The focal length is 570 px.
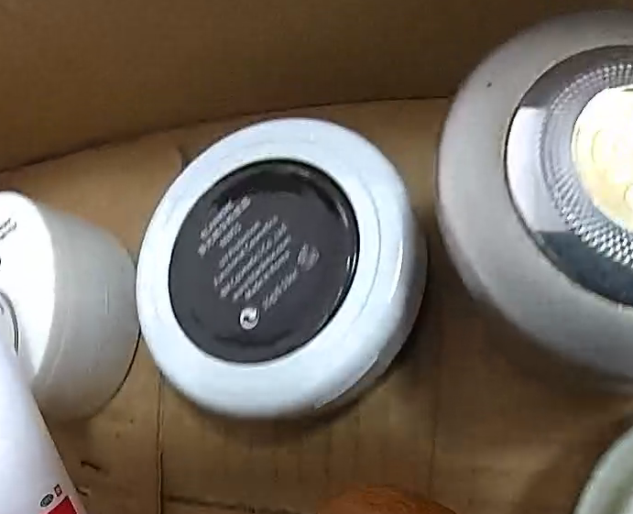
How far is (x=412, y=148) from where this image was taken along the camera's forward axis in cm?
13.1

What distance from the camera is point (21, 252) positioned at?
0.392 feet

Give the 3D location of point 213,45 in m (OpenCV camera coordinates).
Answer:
(-0.025, -0.051, 0.127)

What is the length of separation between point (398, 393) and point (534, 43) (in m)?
0.077

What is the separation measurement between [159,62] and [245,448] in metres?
0.097

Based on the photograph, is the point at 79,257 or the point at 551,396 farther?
the point at 79,257

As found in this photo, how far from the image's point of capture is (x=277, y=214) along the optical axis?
4.54 inches

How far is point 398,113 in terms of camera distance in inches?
5.32

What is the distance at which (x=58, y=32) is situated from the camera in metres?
0.119

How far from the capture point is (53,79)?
0.452 feet

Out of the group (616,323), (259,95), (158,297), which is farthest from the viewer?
(259,95)

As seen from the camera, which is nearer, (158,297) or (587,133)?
(587,133)

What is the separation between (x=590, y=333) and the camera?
0.064 m

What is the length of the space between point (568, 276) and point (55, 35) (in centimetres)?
12.4

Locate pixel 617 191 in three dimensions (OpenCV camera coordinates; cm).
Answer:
(3.7, -1.0, 6.4)

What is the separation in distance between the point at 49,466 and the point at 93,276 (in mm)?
52

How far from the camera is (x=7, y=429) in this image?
3.78 inches
